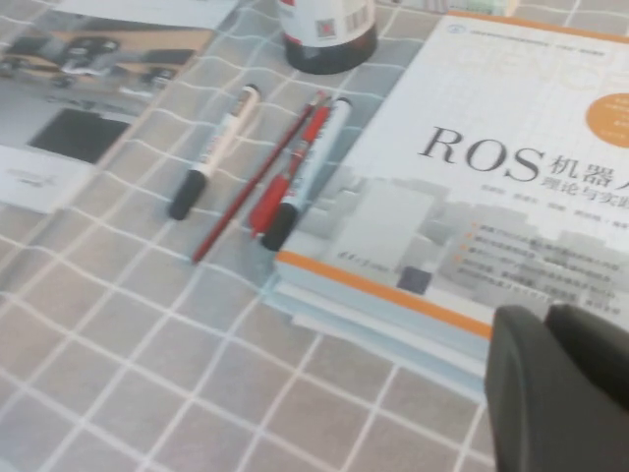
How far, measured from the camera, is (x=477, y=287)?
1.017 feet

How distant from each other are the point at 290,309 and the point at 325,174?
113 mm

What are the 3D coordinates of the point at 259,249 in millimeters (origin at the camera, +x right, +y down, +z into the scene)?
(-31, 4, 397)

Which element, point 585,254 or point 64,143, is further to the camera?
point 64,143

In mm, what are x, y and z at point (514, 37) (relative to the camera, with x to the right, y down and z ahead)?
(149, -147, 430)

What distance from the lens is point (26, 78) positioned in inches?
22.57

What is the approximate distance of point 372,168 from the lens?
37.5cm

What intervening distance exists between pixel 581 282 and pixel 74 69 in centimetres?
48.5

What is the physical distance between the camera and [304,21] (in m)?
0.475

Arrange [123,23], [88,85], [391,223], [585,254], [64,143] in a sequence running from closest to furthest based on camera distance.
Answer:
[585,254]
[391,223]
[64,143]
[88,85]
[123,23]

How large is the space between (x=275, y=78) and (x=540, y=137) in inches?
9.32

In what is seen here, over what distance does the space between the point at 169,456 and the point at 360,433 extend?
10.1 centimetres

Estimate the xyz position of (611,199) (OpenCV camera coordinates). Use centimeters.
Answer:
(16.9, -2.4, 33.1)

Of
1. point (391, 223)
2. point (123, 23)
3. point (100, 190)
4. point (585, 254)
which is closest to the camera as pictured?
point (585, 254)

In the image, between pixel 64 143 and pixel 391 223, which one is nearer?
pixel 391 223

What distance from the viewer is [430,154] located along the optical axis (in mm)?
375

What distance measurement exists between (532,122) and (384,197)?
0.354 feet

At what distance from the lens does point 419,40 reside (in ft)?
1.693

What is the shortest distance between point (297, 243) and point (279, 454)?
0.116 m

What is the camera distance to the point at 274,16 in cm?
57.3

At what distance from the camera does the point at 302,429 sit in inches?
12.41

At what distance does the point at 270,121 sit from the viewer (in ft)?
1.570

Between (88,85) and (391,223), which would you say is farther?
(88,85)
